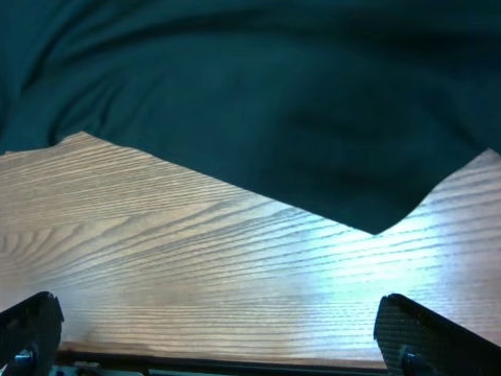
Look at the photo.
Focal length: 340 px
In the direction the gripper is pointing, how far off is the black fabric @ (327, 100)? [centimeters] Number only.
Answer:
17.2
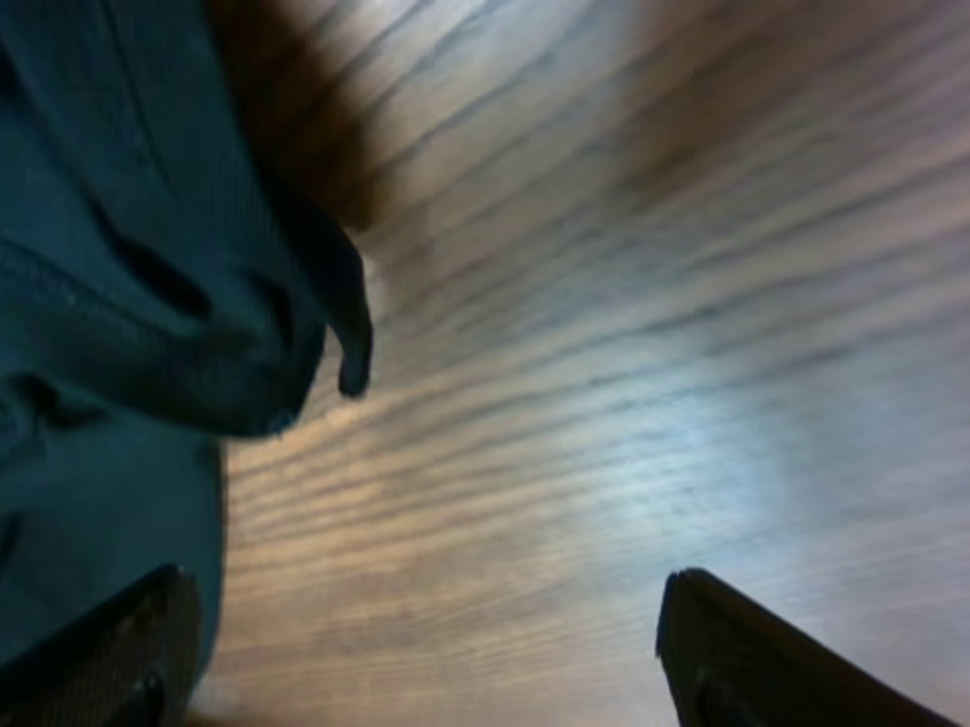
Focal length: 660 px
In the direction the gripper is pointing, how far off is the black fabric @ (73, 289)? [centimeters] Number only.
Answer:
4.7
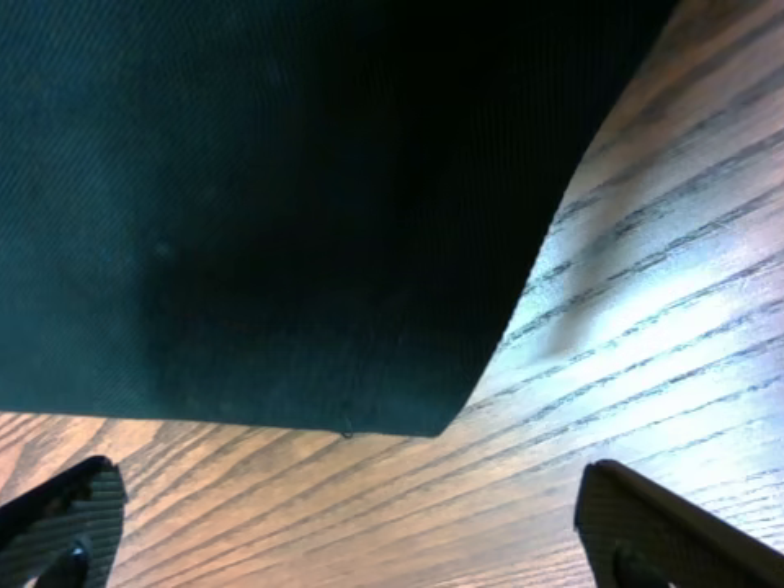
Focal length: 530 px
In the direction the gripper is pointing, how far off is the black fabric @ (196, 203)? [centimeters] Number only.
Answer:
2.0
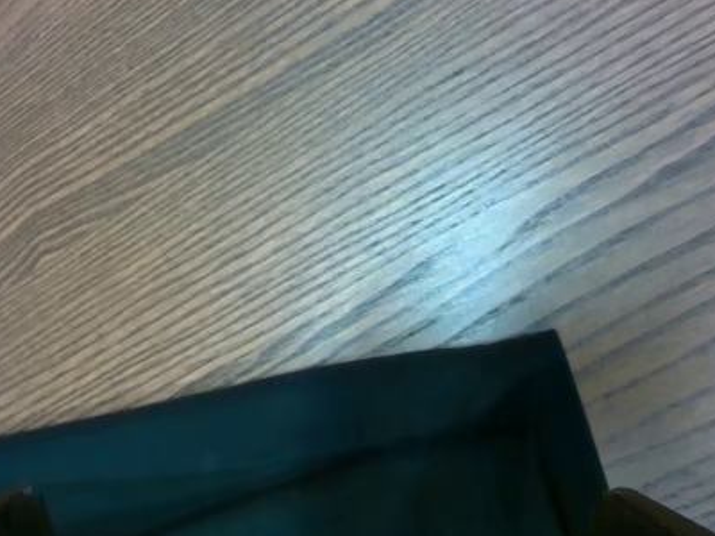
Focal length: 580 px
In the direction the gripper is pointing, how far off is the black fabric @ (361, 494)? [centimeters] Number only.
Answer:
9.3
